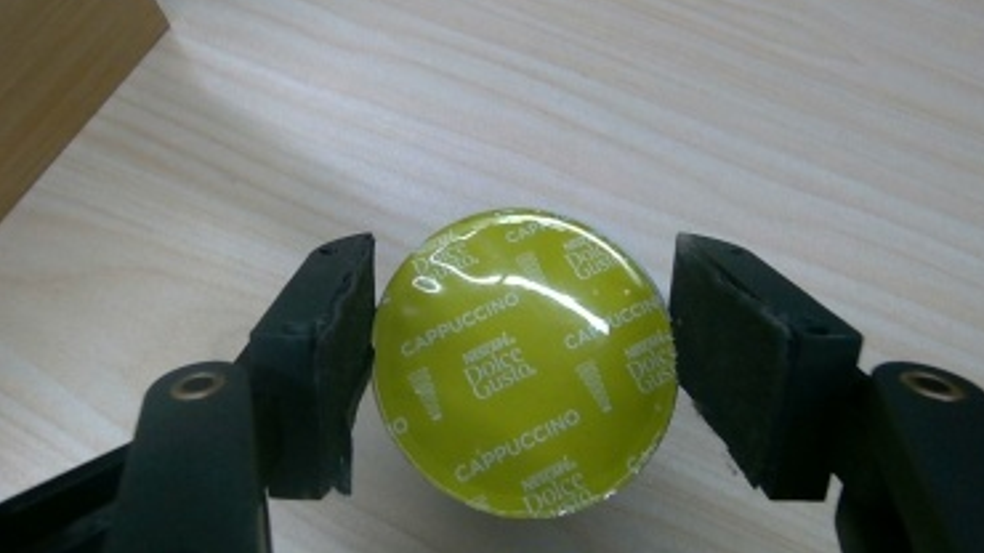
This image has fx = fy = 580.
Can you estimate how wide the yellow-lidded cappuccino capsule actually is in inches? Roughly is fine.
=> Around 2 inches
Guess how far the yellow-lidded cappuccino capsule is from the lens. Report lengths in inches. Roughly is fine.
=> Around 3 inches
